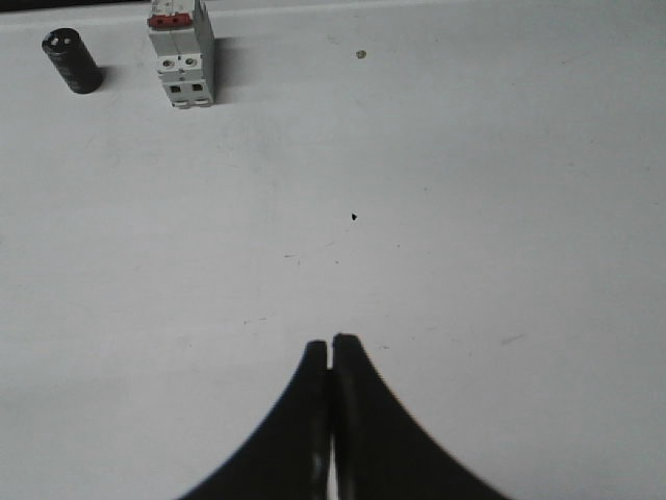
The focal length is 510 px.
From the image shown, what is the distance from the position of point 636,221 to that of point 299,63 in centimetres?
30.4

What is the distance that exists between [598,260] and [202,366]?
0.936 ft

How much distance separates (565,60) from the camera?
17.99 inches

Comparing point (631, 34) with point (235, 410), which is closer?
point (235, 410)

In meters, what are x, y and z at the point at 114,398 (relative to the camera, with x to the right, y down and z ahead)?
(-0.138, 0.103, 0.332)

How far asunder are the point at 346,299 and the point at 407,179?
11.1 centimetres

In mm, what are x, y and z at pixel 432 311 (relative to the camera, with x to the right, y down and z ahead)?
(71, 51, 353)

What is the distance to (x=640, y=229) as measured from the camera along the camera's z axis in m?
0.378

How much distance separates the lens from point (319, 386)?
90mm

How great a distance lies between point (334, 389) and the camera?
0.300 feet

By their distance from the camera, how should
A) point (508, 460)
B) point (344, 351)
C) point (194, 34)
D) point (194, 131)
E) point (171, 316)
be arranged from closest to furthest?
point (344, 351), point (508, 460), point (171, 316), point (194, 34), point (194, 131)

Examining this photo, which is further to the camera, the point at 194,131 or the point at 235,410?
the point at 194,131

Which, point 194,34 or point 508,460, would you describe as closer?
point 508,460

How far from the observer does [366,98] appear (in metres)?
0.444

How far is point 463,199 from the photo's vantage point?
0.394 metres

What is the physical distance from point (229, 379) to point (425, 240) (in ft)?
0.555

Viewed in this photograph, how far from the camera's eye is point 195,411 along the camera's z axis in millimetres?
327

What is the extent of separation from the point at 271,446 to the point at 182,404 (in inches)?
11.06

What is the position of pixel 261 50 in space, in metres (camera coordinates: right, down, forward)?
(-0.062, -0.172, 0.473)

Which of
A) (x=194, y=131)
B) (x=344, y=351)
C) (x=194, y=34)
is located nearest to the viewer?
(x=344, y=351)

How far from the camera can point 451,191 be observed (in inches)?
15.67

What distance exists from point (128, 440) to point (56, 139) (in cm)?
25.7

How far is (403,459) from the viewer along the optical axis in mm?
69
